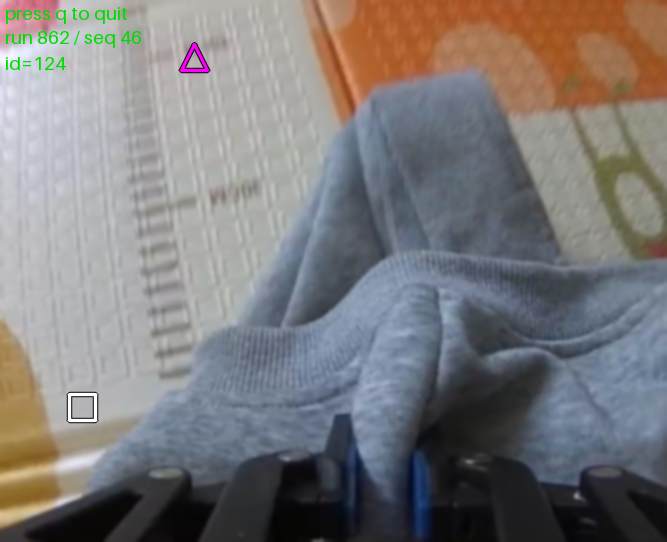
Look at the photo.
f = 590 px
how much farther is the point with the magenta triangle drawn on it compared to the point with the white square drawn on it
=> approx. 0.089 m
